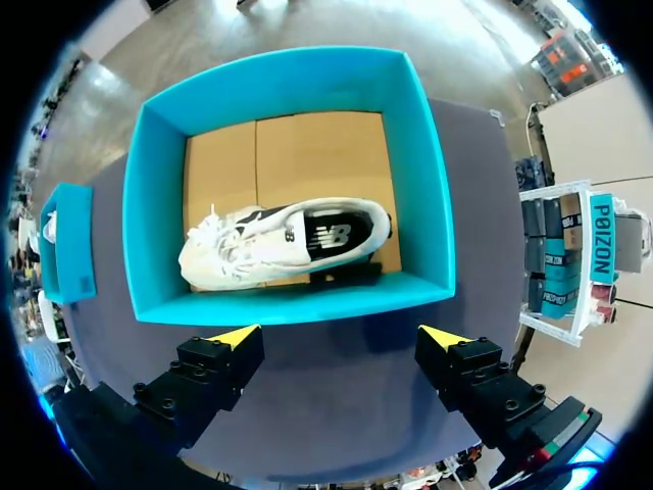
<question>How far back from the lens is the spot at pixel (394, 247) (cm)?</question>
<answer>32.3 centimetres</answer>
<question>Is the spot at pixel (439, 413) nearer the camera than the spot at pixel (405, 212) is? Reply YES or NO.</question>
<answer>NO</answer>
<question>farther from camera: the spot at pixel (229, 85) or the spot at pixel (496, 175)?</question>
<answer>the spot at pixel (496, 175)</answer>
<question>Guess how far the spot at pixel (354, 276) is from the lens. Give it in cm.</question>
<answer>31.9 centimetres</answer>
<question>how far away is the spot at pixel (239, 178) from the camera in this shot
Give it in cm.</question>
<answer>29.8 centimetres</answer>
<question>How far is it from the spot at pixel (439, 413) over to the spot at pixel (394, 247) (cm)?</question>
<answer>41.4 centimetres</answer>
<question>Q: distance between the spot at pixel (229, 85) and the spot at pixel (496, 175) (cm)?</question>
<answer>49.6 centimetres</answer>
